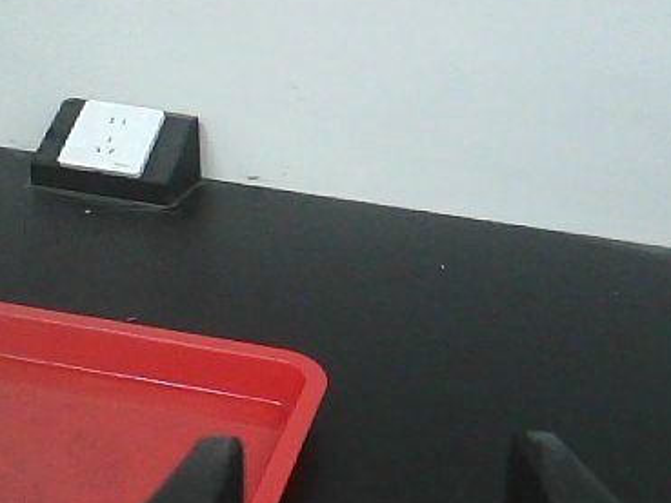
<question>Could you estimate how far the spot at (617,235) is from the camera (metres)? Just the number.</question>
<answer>0.91</answer>
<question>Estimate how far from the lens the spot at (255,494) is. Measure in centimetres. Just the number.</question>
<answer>49</answer>
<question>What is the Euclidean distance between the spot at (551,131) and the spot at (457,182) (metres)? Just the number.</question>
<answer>0.11</answer>
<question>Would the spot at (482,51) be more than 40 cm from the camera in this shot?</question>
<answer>yes</answer>
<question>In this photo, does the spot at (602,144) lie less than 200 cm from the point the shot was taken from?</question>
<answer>yes</answer>
